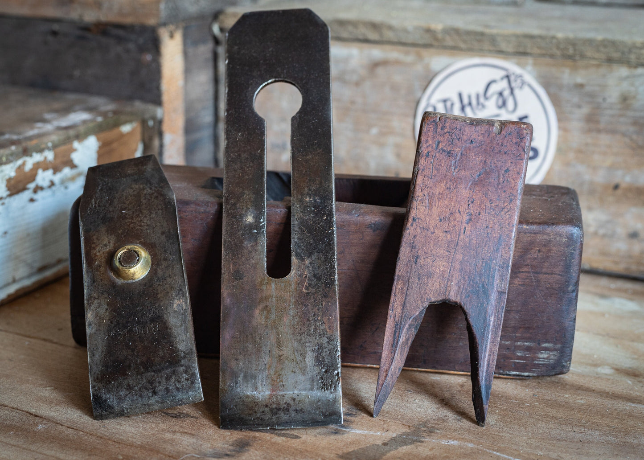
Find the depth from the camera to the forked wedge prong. Approx. 36.2 cm.
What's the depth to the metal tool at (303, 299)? Approx. 36.4 cm.
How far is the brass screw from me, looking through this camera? Approx. 36.5 cm.
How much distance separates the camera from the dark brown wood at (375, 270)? Approx. 38.5 cm.
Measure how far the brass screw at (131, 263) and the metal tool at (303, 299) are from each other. Approx. 7.0 cm.
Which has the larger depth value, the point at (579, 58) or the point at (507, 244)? The point at (579, 58).
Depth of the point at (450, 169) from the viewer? Approx. 36.4 cm.
